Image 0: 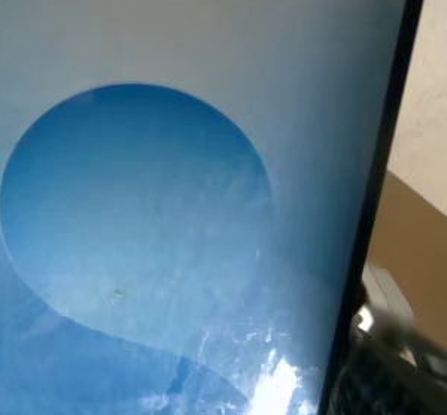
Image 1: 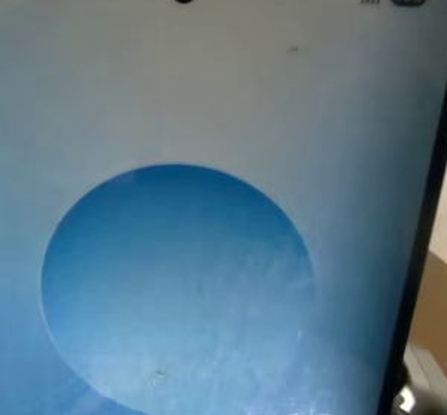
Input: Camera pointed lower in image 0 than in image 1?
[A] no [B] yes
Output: B
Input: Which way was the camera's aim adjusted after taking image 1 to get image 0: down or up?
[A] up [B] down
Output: B
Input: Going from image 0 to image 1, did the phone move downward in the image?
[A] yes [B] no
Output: A
